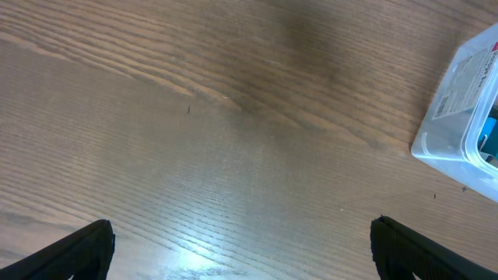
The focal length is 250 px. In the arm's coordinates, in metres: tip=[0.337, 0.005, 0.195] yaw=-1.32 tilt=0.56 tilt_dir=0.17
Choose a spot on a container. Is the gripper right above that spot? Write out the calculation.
Container: pixel (447, 146)
Spot straight below the gripper: (241, 187)
Gap right in the image ≈ 0.201 m
Gap up in the image ≈ 0.046 m
Image right, in the arm's axes = (cos(yaw), sin(yaw)) = (cos(-1.32), sin(-1.32)) = (0.248, -0.969)
Image up, in the arm's axes = (-sin(yaw), cos(yaw)) = (0.969, 0.248)
Move = gap right · image right + gap up · image up = 0.201 · (0.248, -0.969) + 0.046 · (0.969, 0.248) = (0.094, -0.183) m
Target = tip + move = (0.337, 0.005) + (0.094, -0.183) = (0.431, -0.178) m
Distance to move = √(0.094² + (-0.183)²) = 0.206 m
Lined up (within 0.02 m)? 0.206 ≥ 0.02, so no
